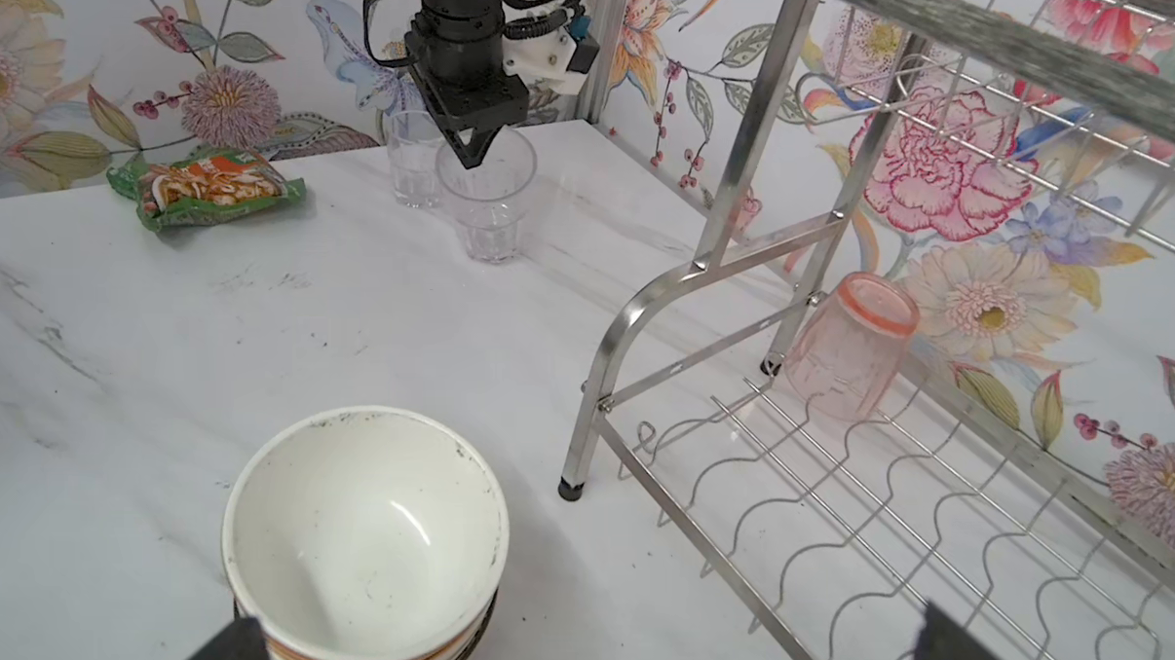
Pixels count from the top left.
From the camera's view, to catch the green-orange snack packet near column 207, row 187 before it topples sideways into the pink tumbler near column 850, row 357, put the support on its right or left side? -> right
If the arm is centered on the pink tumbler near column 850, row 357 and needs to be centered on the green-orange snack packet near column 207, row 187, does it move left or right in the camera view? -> left
